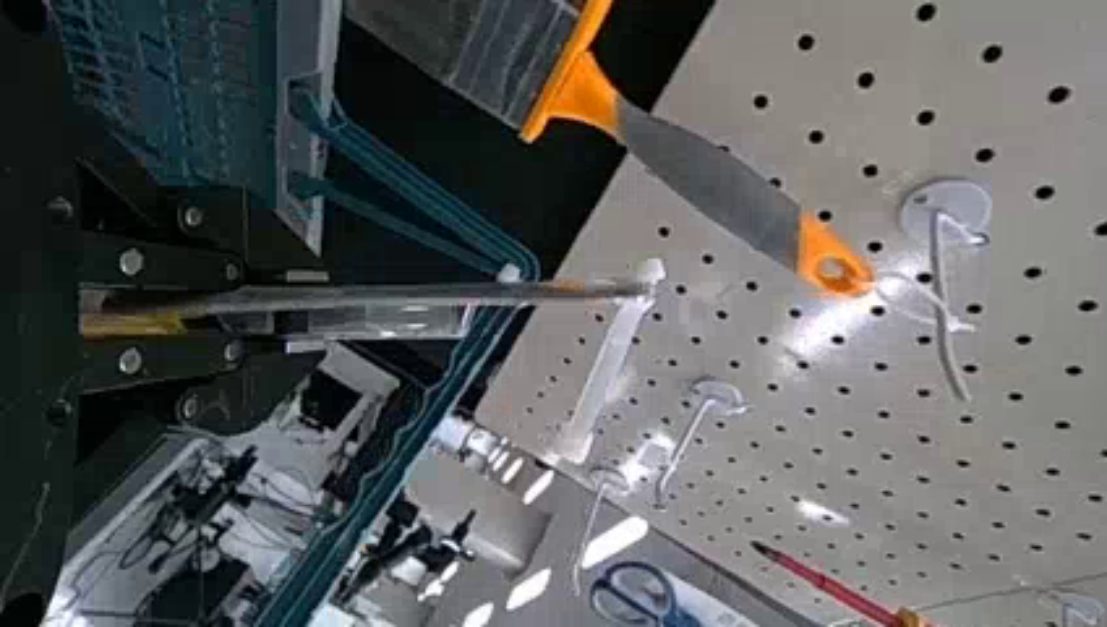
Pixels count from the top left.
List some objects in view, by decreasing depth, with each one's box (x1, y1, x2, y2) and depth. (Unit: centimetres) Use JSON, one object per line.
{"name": "white hook", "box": [572, 468, 629, 596], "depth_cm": 50.3}
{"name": "white hook", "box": [655, 379, 749, 509], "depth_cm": 37.8}
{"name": "white hook", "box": [875, 180, 992, 400], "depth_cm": 24.2}

